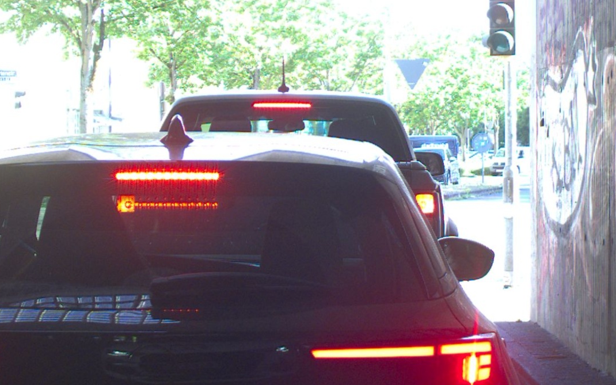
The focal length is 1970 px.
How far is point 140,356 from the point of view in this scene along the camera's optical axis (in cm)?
433

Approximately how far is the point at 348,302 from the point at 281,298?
180 millimetres

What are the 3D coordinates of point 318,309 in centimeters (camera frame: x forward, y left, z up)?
(448, -2, -26)

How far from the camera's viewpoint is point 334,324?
14.7 ft

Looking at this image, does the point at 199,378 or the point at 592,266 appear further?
the point at 592,266

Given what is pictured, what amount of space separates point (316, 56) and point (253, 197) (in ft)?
240

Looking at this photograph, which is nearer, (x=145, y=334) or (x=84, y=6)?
(x=145, y=334)

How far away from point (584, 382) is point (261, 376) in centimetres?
782

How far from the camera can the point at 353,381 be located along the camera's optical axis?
4.41 m

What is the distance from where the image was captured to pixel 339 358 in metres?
4.41

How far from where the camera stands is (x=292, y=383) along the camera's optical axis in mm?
4344

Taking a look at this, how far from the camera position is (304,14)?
77.3m

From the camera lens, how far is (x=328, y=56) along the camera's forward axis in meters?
77.6

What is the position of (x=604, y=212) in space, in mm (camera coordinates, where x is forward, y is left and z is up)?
(12740, -1918, -126)

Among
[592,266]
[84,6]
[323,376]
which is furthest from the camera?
[84,6]

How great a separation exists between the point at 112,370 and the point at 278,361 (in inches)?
14.5

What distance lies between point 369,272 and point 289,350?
483 mm

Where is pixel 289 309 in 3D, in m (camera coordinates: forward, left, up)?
(4.43, 0.04, -0.26)

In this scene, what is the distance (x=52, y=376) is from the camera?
4.17 metres

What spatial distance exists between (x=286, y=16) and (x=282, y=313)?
7358 centimetres

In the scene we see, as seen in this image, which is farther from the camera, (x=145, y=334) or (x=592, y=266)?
(x=592, y=266)

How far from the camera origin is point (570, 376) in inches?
484

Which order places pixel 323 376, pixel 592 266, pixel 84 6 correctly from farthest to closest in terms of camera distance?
pixel 84 6, pixel 592 266, pixel 323 376
